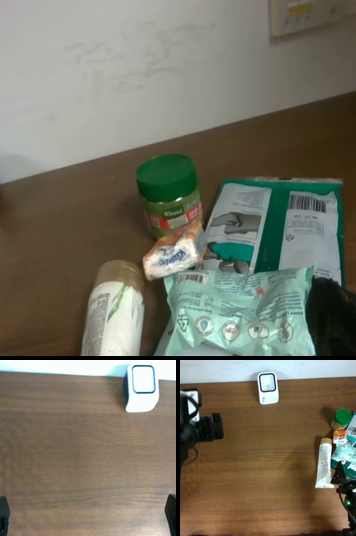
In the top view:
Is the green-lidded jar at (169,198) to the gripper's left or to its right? Going by the photo, right.
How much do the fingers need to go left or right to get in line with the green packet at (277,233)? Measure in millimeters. About 139 millimeters to the right, I think.
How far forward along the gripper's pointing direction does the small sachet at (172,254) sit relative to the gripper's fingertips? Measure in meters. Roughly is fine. It's 0.15 meters.
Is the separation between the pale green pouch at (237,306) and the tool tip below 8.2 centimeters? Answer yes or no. No.
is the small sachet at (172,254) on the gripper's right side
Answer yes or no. Yes.
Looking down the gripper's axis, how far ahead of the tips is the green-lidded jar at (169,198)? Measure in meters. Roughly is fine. Estimated 0.22 meters.
